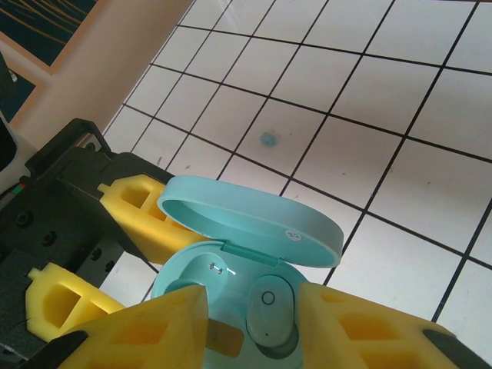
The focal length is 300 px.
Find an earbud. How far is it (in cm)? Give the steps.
Position in the image: (270, 305)
Edge pixels: (270, 275), (270, 347)
Apparent span = 347 - 275 = 72 px
True span ~ 2.1 cm
Distance = focal length * true span / apparent span = 300 * 2.1 / 72 = 8.8 cm
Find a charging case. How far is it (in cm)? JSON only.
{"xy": [260, 232], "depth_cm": 10.2}
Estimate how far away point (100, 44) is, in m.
0.604
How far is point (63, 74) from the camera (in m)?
0.575
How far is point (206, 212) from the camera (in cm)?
10.5
